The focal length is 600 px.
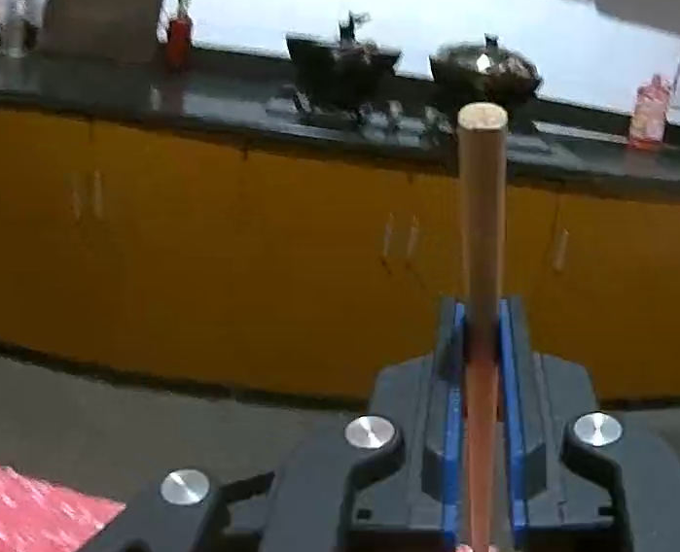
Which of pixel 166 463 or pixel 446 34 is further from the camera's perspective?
pixel 446 34

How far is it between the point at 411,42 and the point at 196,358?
1.113m

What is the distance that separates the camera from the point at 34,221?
1354 millimetres

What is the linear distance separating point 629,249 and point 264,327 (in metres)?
0.954

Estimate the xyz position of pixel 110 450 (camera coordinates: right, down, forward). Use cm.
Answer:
(-56.7, 43.1, 133.6)

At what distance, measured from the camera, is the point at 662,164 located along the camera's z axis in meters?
1.529

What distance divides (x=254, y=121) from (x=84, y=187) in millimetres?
447

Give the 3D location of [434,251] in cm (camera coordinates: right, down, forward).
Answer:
(22.2, -5.8, 140.1)

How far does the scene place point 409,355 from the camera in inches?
60.09

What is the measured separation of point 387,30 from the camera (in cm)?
170.5

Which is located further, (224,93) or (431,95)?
(431,95)

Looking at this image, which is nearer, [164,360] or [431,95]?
[164,360]

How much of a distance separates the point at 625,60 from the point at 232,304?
1.468 metres

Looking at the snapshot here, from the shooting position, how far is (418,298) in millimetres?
1453

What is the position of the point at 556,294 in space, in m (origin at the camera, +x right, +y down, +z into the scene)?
(0.551, 0.058, 1.466)

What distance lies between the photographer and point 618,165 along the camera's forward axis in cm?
141.5

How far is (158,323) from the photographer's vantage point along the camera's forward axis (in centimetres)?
147.4

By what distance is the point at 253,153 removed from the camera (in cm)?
129.5

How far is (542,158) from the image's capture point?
4.455 feet

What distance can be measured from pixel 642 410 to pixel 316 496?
188.9 cm

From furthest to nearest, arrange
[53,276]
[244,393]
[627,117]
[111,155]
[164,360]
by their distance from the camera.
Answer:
[627,117]
[244,393]
[164,360]
[53,276]
[111,155]

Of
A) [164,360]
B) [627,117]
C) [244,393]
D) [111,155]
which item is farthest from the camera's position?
[627,117]

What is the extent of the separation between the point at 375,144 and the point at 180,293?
0.596 metres
